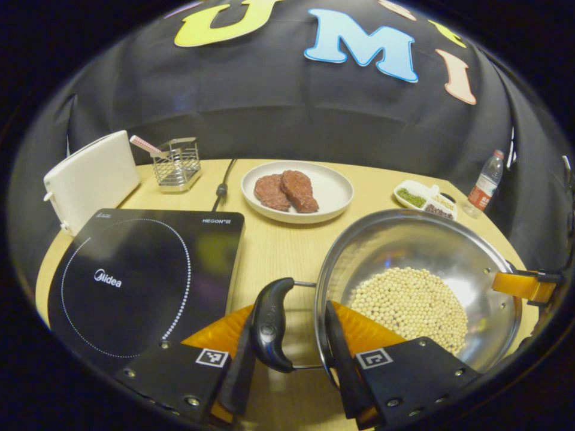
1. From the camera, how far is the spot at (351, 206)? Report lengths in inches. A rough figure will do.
14 inches.
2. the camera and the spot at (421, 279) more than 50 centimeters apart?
No.
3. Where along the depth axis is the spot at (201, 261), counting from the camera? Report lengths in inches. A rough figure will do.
7 inches.
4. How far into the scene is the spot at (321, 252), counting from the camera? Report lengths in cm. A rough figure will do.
26 centimeters.
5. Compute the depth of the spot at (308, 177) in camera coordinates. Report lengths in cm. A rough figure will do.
40 centimeters.
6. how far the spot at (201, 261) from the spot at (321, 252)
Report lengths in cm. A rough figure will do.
16 centimeters.
